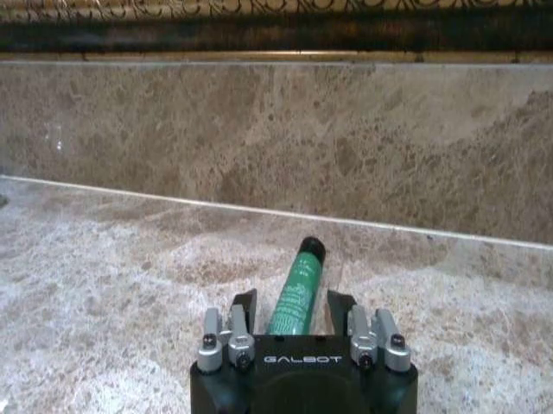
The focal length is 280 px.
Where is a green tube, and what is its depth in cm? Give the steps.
Pixel: (290, 319)
Edge pixels: (285, 284), (316, 291)
Span in the image = √((316 - 285)² + (291 - 284)²) = 32 px
Physical span ≈ 2.5 cm
Depth = focal length · physical span / span in the image = 280 · 2.5 / 32 = 21.9 cm
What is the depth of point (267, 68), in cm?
26.8
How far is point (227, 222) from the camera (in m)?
0.314
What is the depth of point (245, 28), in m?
0.256
